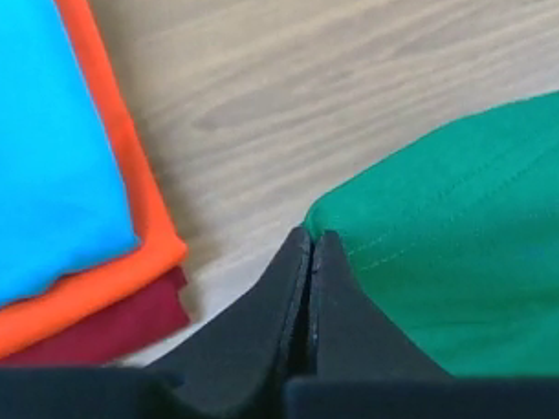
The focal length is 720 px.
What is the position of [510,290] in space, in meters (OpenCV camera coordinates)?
(0.100, 0.035, 0.305)

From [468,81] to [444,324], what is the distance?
0.14 m

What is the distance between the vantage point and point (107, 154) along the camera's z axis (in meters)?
0.32

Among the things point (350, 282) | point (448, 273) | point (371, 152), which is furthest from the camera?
point (371, 152)

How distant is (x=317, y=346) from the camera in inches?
3.43

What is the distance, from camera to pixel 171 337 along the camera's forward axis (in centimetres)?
36.4

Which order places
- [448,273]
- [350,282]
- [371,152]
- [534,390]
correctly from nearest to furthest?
1. [534,390]
2. [350,282]
3. [448,273]
4. [371,152]

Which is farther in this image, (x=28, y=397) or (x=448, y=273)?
(x=448, y=273)

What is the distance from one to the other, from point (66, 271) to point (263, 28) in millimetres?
165

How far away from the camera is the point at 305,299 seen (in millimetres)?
109

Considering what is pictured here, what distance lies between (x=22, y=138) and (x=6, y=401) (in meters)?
0.30

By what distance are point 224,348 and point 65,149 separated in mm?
248

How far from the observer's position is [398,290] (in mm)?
301

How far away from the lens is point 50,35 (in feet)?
1.04

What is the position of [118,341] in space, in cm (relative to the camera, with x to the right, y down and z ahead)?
(-7.4, 6.0, 34.4)

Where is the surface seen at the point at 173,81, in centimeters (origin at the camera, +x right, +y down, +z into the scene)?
(-5.7, -7.0, 39.0)

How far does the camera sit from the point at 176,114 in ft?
1.27

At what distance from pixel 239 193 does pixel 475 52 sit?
0.15m

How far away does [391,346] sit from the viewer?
0.09 metres

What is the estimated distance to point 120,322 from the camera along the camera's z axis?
342 millimetres

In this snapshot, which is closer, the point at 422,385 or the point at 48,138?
the point at 422,385

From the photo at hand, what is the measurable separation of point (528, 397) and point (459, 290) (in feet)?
0.91

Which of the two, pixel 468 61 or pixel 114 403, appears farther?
pixel 468 61
